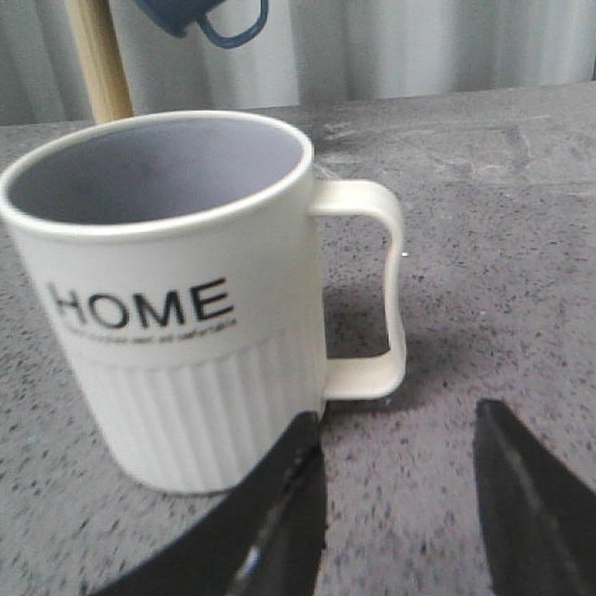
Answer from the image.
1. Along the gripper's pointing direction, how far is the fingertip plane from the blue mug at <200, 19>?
25.8 centimetres
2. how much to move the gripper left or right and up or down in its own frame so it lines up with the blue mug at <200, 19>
left by 10.5 centimetres, then up by 8.8 centimetres
